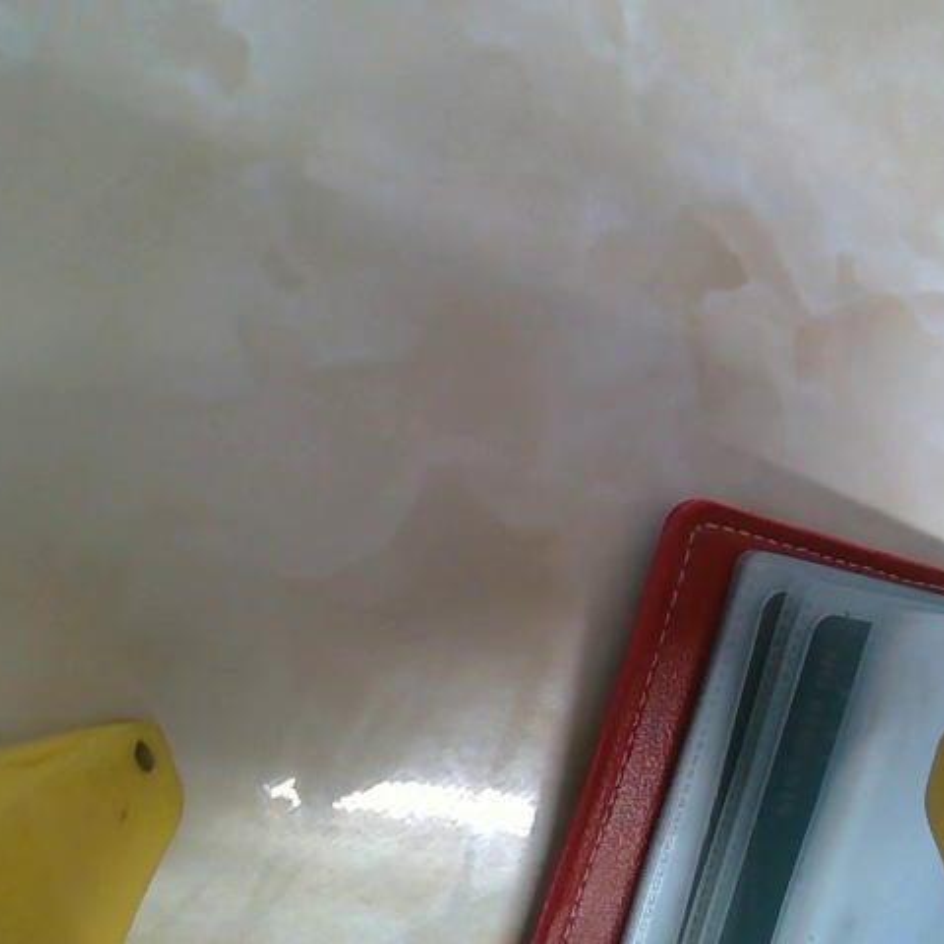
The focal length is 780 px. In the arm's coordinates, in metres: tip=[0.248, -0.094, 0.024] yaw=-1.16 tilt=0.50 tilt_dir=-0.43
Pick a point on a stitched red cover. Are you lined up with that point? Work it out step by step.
Stitched red cover: pixel (707, 535)
Going straight down, the gripper lands at: (504, 709)
Gap right in the image ≈ 0.029 m
Gap up in the image ≈ 0.023 m
Image right, in the arm's axes = (cos(yaw), sin(yaw)) = (cos(-1.16), sin(-1.16)) = (0.399, -0.917)
Image up, in the arm's axes = (-sin(yaw), cos(yaw)) = (0.917, 0.399)
Move = gap right · image right + gap up · image up = 0.029 · (0.399, -0.917) + 0.023 · (0.917, 0.399) = (0.033, -0.017) m
Goal = tip + move = (0.248, -0.094) + (0.033, -0.017) = (0.281, -0.111) m
Length of the move = √(0.033² + (-0.017)²) = 0.037 m
Lined up (within 0.02 m)? 0.037 ≥ 0.02, so no
